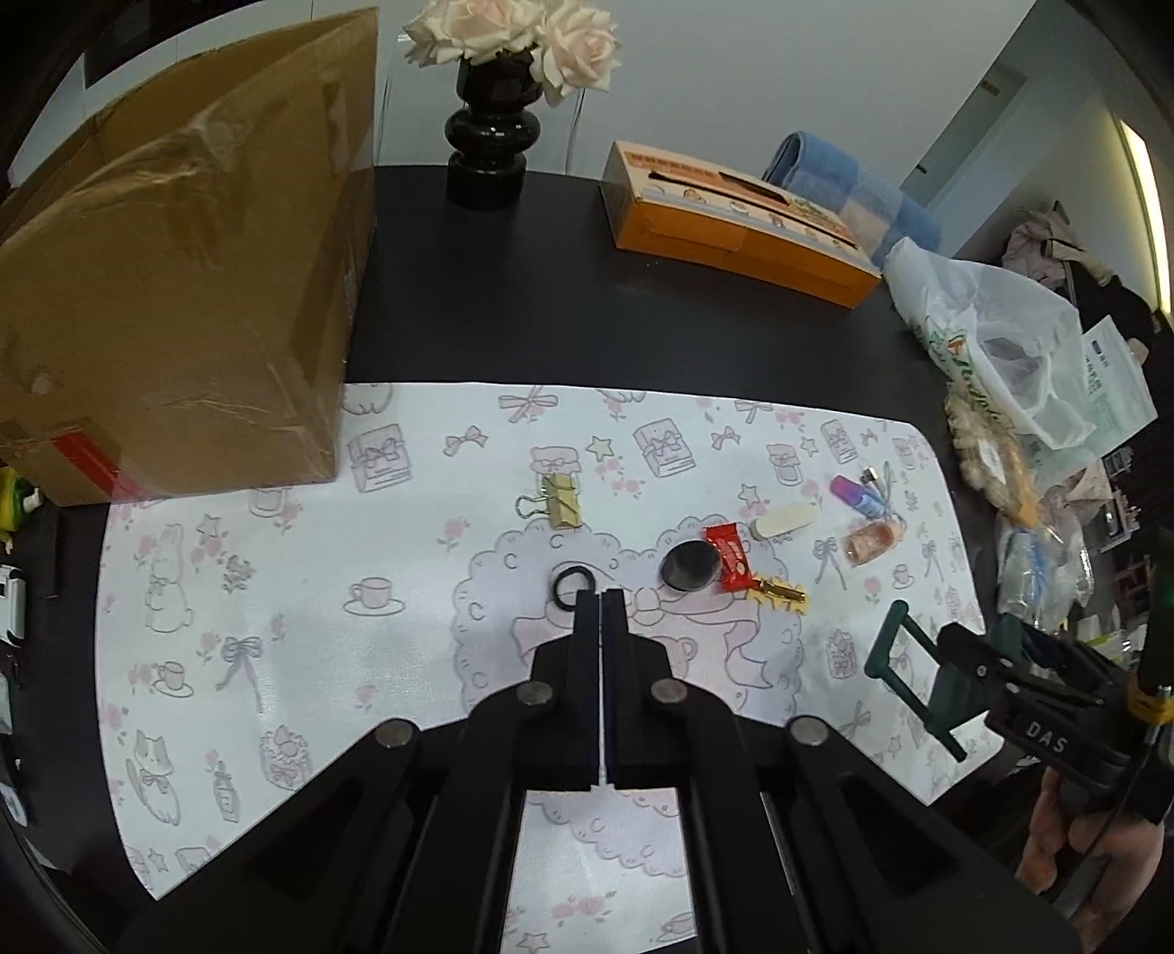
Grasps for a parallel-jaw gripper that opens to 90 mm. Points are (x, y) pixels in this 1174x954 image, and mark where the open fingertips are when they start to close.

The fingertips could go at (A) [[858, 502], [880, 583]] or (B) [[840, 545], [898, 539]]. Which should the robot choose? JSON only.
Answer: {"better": "B", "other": "blocked"}

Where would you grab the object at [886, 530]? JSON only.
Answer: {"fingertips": [[852, 515], [891, 564]]}

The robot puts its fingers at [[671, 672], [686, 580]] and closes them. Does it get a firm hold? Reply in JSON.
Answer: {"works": false, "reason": "finger_hits_object"}

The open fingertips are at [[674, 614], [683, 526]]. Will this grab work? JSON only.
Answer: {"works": true}

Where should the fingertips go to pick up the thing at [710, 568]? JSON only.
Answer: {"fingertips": [[665, 534], [703, 605]]}

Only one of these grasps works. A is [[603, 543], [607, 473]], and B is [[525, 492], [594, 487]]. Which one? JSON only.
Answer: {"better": "B", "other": "misses"}

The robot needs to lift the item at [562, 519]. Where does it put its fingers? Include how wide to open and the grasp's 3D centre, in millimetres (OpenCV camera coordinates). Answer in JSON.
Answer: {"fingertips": [[558, 539], [561, 467]], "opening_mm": 48, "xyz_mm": [-24, 10, 275]}

